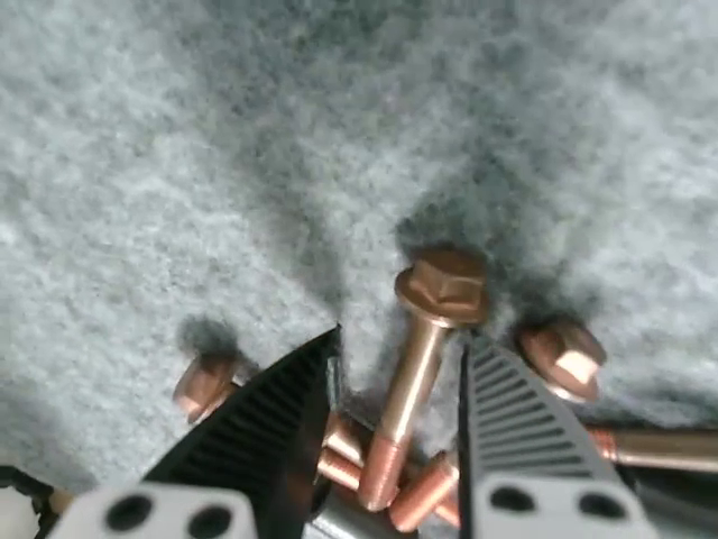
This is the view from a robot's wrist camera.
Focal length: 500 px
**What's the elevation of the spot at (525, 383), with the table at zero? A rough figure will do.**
approximately 18 mm

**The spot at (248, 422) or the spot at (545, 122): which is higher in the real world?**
the spot at (248, 422)

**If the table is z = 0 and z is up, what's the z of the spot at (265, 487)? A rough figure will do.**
approximately 47 mm

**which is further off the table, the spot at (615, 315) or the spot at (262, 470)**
the spot at (262, 470)

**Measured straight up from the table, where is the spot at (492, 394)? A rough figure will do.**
approximately 22 mm

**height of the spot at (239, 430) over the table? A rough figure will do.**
approximately 36 mm

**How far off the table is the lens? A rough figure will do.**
approximately 94 mm

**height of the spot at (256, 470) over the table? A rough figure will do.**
approximately 44 mm

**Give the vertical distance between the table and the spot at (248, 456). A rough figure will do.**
approximately 41 mm

